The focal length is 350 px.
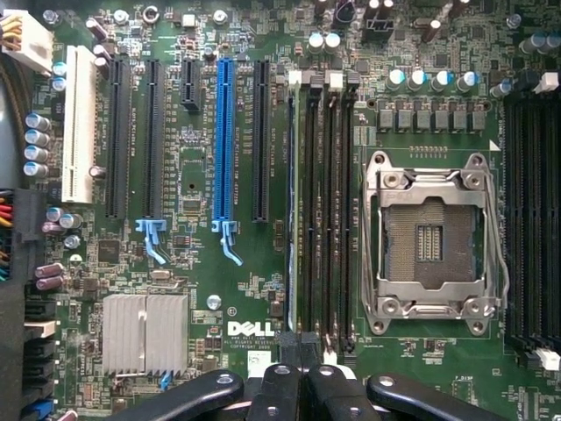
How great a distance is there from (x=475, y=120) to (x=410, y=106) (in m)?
0.036

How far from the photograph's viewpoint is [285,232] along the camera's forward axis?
0.198 metres

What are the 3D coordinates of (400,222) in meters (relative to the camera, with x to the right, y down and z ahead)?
(0.068, 0.004, 0.194)

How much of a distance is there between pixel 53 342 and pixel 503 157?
0.919 feet

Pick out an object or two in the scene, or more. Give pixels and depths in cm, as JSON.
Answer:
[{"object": "ram", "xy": [291, 210], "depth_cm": 18.3}]

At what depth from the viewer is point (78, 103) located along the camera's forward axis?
7.42 inches

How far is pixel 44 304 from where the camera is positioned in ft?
0.625

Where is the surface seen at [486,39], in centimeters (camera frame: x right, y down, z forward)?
(12.1, -10.3, 20.0)

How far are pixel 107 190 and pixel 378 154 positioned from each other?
154 mm

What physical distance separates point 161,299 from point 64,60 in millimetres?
152

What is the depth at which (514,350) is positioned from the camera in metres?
0.191

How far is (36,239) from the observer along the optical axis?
0.188 meters

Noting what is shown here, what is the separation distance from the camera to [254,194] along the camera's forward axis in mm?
192

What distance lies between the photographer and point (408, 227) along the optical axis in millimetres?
194

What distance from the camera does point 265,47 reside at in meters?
0.201
